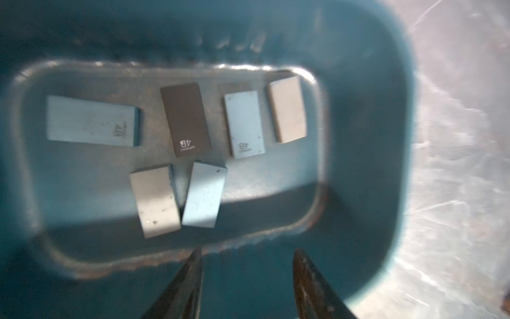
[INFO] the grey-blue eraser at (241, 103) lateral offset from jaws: Left by 0.6 centimetres
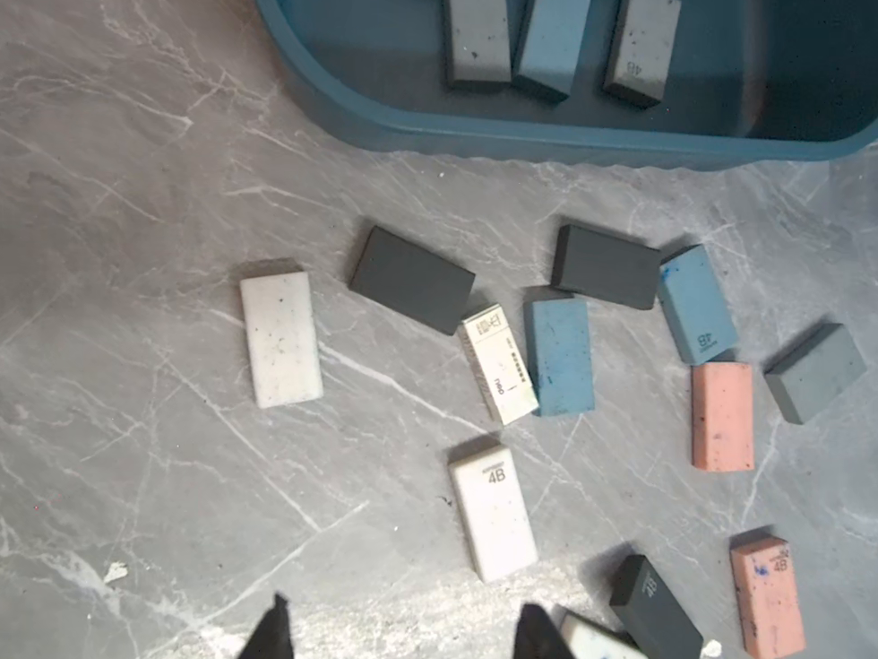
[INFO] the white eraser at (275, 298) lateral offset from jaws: Left by 4.8 centimetres
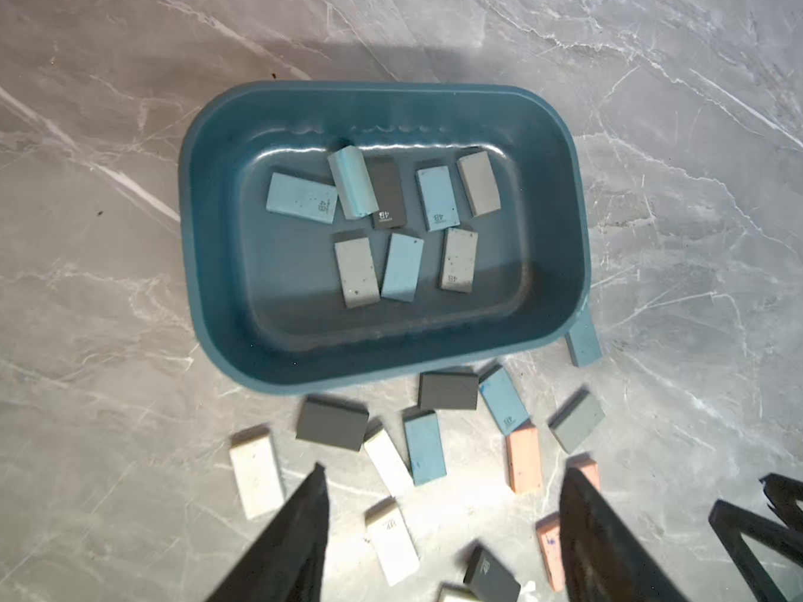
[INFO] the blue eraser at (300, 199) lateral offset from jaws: Left by 10.1 centimetres
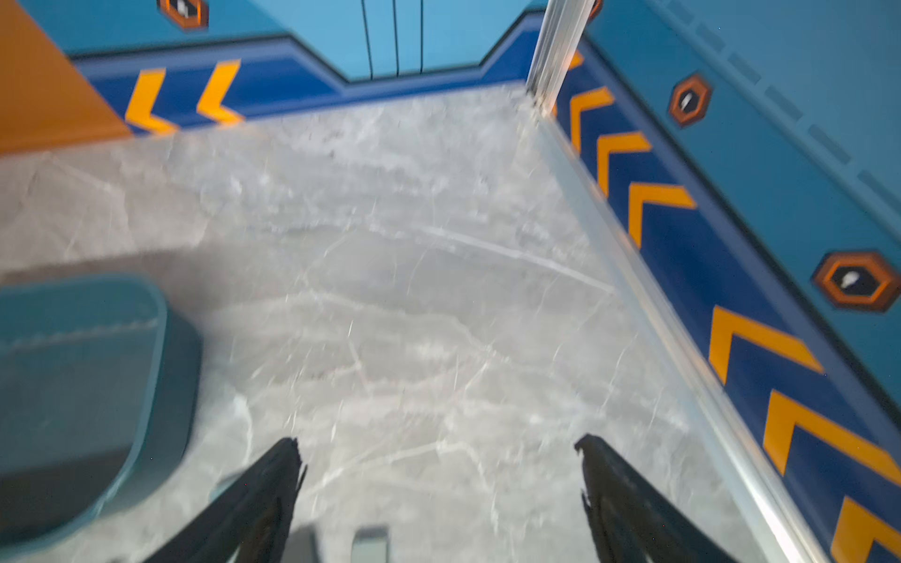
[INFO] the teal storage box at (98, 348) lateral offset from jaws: Left by 30.0 centimetres
